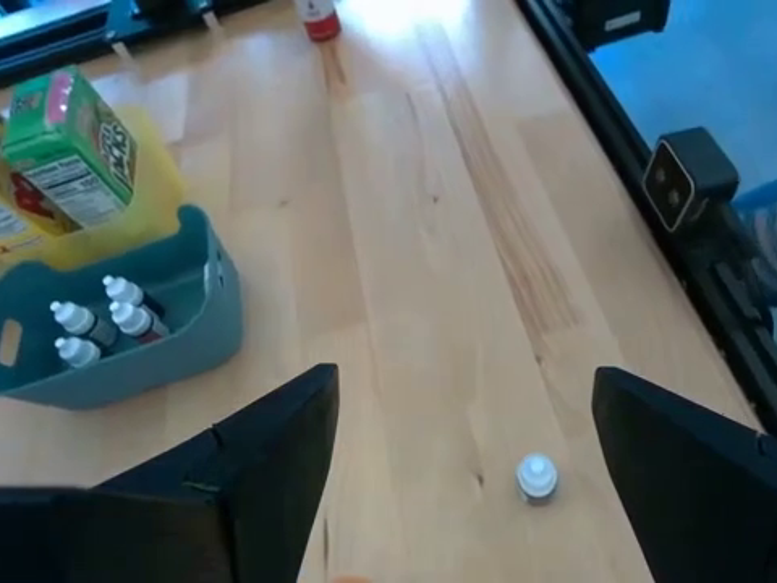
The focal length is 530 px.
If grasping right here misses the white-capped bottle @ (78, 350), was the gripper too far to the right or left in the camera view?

right

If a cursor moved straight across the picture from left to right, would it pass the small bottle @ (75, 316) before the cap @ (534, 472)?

yes

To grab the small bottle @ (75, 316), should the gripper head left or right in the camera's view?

left

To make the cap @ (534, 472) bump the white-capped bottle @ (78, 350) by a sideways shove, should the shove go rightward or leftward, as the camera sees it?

leftward

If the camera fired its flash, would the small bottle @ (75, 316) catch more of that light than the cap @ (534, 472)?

no

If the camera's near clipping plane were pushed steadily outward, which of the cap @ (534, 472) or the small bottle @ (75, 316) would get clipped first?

the cap

